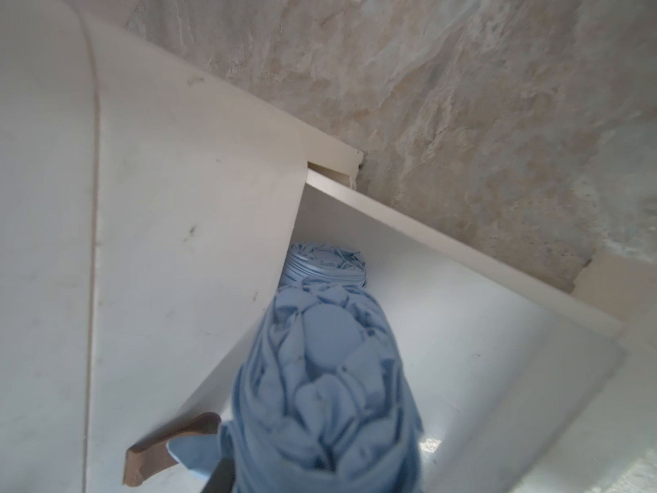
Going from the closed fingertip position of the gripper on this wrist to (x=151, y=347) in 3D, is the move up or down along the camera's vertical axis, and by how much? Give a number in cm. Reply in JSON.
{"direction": "up", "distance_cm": 2.4}

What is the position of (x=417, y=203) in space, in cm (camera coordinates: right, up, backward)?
(5.3, 2.4, -17.4)

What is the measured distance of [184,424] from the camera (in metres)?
0.116

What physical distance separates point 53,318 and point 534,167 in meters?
0.192

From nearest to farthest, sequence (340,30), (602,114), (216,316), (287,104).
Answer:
(216,316)
(602,114)
(340,30)
(287,104)

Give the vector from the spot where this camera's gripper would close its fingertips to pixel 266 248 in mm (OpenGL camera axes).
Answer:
(-20, 54, -23)

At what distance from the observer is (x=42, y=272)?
56 millimetres

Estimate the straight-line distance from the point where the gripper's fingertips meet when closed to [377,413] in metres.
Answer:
0.025

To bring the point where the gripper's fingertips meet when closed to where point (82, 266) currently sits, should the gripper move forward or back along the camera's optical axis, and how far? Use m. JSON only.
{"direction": "back", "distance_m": 0.031}

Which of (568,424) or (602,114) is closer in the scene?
(568,424)

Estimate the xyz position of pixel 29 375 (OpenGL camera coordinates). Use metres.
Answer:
(-0.073, -0.029, -0.060)

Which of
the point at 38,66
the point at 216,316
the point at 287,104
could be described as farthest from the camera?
the point at 287,104

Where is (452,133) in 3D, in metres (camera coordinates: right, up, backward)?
(0.068, 0.058, -0.161)

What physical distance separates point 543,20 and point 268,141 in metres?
0.140

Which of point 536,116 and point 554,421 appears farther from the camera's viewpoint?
point 536,116

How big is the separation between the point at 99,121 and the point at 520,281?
0.379ft

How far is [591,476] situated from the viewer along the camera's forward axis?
7.8cm

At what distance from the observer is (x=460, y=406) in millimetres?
168

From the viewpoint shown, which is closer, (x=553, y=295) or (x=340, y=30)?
(x=553, y=295)

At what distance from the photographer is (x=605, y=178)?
13.1 centimetres

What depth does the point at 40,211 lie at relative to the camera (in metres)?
0.052

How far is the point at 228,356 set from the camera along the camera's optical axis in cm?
12.2

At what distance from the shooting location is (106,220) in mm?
63

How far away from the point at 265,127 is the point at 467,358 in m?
0.158

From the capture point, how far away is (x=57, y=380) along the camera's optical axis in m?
0.066

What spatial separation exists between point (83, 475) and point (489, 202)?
0.671ft
